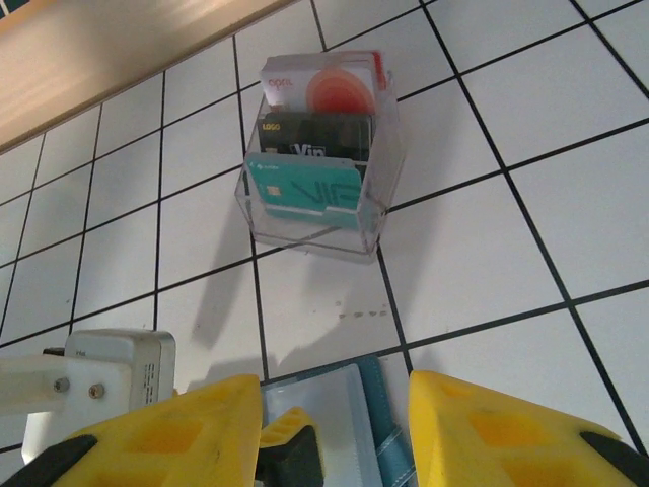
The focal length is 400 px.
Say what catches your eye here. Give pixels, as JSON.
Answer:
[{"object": "clear tray", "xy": [313, 182]}]

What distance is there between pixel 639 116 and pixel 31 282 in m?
0.557

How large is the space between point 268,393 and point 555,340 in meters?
0.180

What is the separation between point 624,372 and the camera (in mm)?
209

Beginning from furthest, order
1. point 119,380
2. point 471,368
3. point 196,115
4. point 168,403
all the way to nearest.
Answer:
point 196,115
point 471,368
point 119,380
point 168,403

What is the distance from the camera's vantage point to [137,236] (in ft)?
1.282

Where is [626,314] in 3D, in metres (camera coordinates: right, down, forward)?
(0.167, 0.037, 0.219)

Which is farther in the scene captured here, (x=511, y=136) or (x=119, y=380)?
(x=511, y=136)

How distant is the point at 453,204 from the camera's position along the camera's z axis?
0.927ft

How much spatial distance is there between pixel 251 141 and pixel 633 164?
0.255 meters

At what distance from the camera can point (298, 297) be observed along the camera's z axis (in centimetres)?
29.8

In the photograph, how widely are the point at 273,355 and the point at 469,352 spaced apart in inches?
5.24

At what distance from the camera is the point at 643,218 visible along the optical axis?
0.235m

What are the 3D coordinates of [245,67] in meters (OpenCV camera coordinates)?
(-0.085, -0.196, 0.435)

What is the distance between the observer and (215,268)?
1.111 feet

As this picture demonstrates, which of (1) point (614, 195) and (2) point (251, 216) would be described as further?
(2) point (251, 216)

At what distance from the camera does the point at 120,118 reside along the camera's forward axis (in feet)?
1.599

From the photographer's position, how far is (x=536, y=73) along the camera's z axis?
0.300 meters
